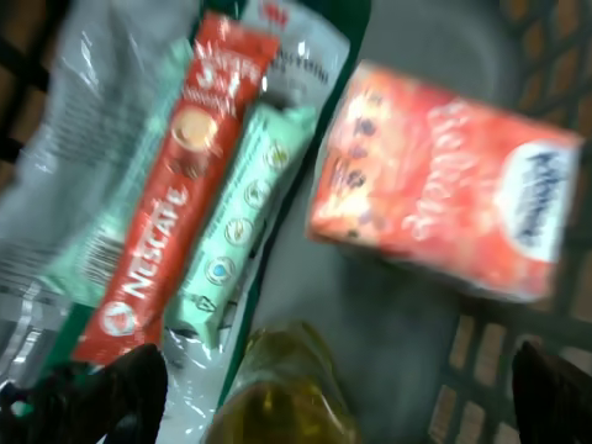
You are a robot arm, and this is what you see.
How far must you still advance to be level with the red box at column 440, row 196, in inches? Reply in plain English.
Along the tool axis, the red box at column 440, row 196 sits beyond the tool tip by 1.3 inches.
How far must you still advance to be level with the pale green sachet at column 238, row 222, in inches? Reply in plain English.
Along the tool axis, the pale green sachet at column 238, row 222 sits beyond the tool tip by 3.5 inches.
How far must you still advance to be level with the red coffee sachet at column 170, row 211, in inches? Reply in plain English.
Along the tool axis, the red coffee sachet at column 170, row 211 sits beyond the tool tip by 3.1 inches.
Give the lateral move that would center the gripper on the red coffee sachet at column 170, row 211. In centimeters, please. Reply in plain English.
The left/right gap between the gripper fingers and the red coffee sachet at column 170, row 211 measures 7.0 centimeters to the left.
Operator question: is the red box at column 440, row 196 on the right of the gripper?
yep
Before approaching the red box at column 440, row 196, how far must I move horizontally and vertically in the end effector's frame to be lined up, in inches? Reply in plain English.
In the gripper's frame, pointing the fingers straight at the red box at column 440, row 196 calls for a shift of 1.1 inches to the right and 1.1 inches up.
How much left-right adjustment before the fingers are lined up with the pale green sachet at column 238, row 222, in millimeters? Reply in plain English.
The arm's lateral step to align the jaws with the pale green sachet at column 238, row 222 is 45 millimeters to the left.
